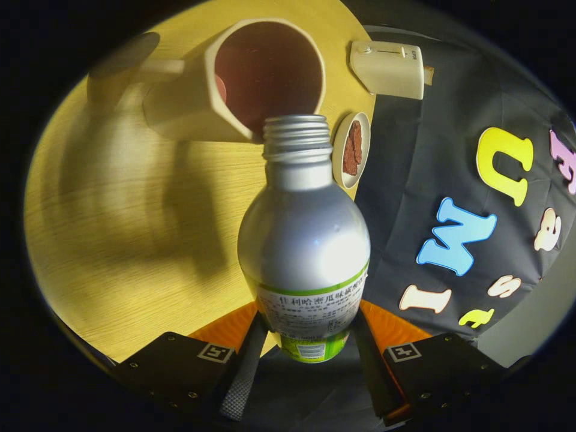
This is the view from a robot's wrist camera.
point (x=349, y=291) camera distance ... 3.2 inches
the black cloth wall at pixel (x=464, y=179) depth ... 19.6 inches
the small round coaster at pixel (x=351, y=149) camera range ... 17.4 inches
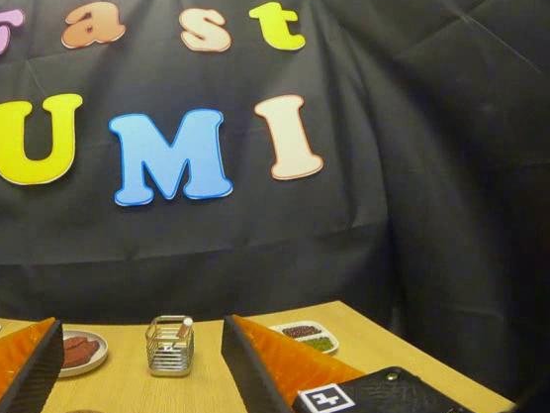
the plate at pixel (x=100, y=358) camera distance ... 17.7 inches
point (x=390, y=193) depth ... 34.8 inches
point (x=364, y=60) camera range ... 36.0 inches
